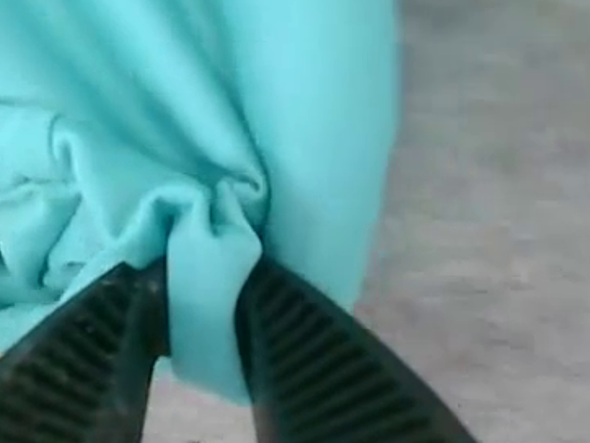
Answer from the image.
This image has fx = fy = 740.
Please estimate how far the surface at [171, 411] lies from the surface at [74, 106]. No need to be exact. ~14 centimetres
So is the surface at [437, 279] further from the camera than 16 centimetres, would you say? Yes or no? yes
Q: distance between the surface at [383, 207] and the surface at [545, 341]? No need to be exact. ~7 centimetres
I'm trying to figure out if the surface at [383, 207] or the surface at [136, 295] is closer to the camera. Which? the surface at [136, 295]
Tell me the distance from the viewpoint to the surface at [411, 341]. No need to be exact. ~23 centimetres
